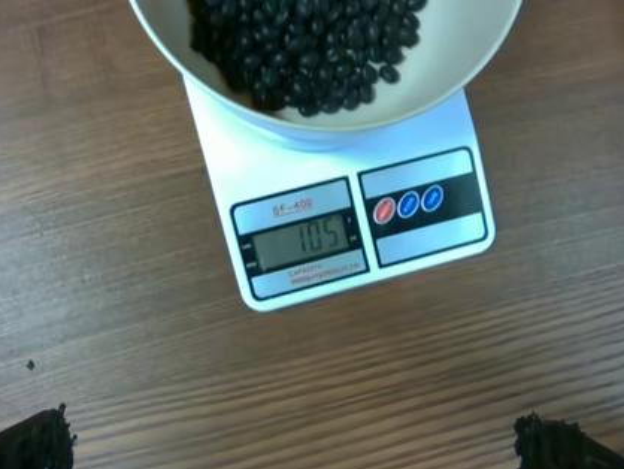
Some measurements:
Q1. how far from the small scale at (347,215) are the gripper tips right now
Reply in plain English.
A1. The distance separating the small scale from the fingertips is 18.9 centimetres.

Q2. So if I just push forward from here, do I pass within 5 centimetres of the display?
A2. yes

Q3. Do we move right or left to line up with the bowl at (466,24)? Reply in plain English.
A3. To line up with the bowl, the gripper must shift right.

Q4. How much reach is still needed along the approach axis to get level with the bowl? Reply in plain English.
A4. Measured along the approach axis, the fingertips are short of the bowl by 17.7 centimetres.

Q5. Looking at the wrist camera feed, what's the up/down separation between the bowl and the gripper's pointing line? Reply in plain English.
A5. Seen from the wrist camera, the bowl sits off the gripper axis vertically, at 7.6 centimetres up.

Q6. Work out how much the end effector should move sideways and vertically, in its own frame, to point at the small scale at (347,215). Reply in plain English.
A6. To line the gripper up with the small scale at (347,215) in its own frame, it should move 2.2 centimetres right and 2.0 centimetres down.

